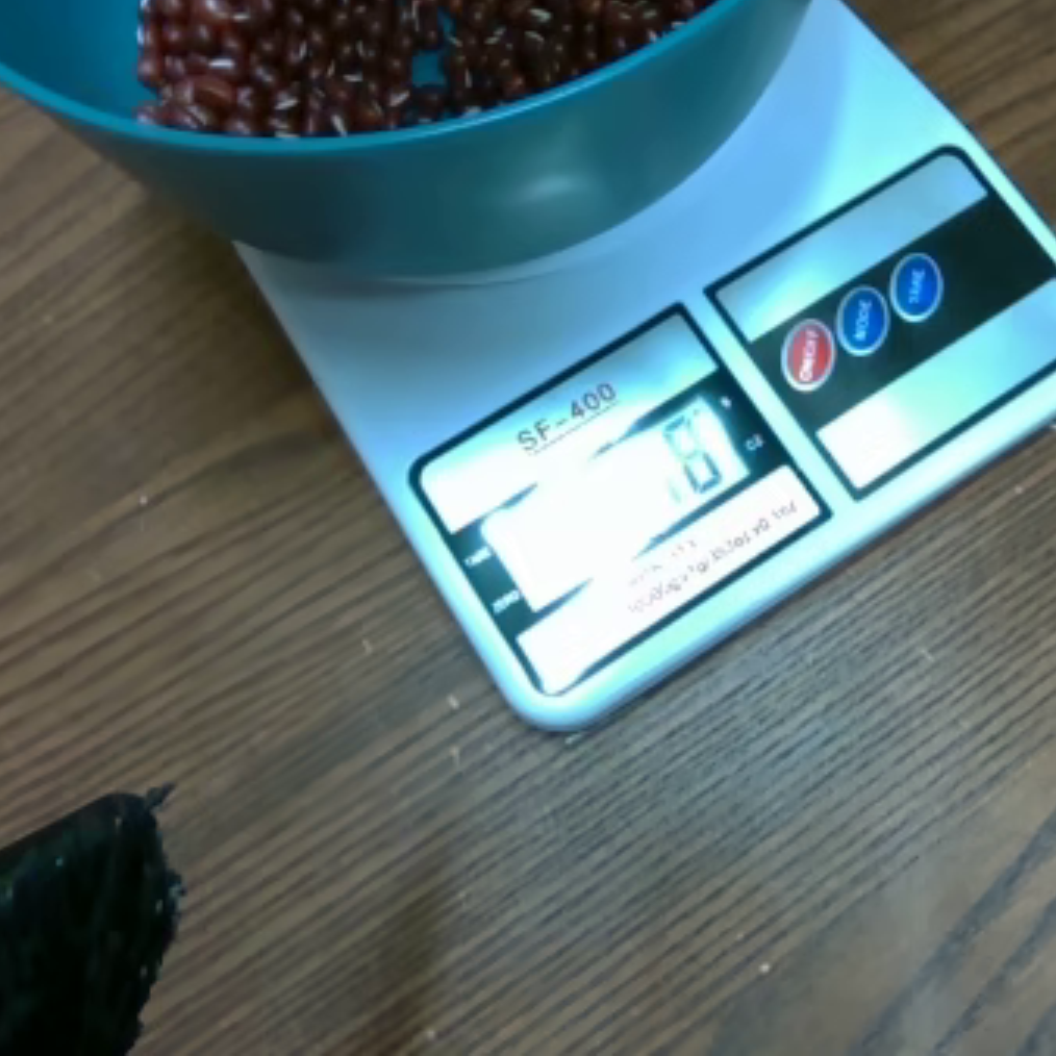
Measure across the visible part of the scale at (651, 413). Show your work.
Physical size ~ 15.1 cm
Edges: (388, 505), (980, 150)
Apparent size = sqrt((980 - 388)**2 + (505 - 150)**2) = 690 px
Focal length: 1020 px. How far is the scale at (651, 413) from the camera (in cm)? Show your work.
Distance = focal length * physical size / apparent size = 1020 * 15.1 / 690 = 22.3 cm
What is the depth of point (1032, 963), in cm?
18.7
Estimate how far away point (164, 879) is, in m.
0.096
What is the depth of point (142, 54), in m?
0.208
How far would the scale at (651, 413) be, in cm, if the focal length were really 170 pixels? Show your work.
Distance = focal length * physical size / apparent size = 170 * 15.1 / 690 = 3.7 cm
